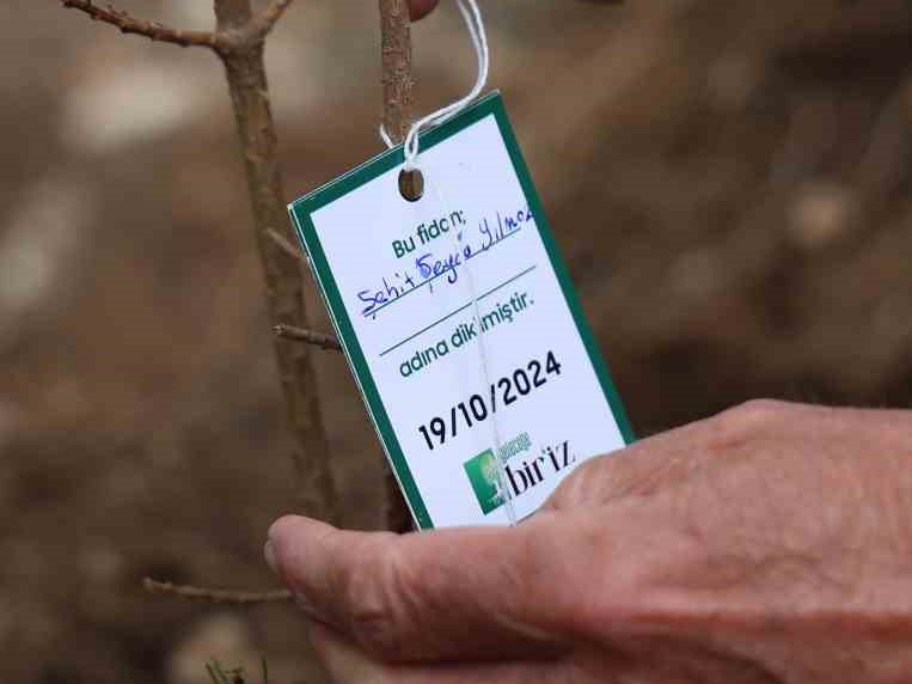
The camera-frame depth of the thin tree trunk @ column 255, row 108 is 43.8 centimeters.
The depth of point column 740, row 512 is 40.2 centimeters.
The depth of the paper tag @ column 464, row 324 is 42.9 centimeters.
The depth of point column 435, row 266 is 42.6 centimeters.
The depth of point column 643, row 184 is 83.6 centimeters.
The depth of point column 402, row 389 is 42.2 centimeters.
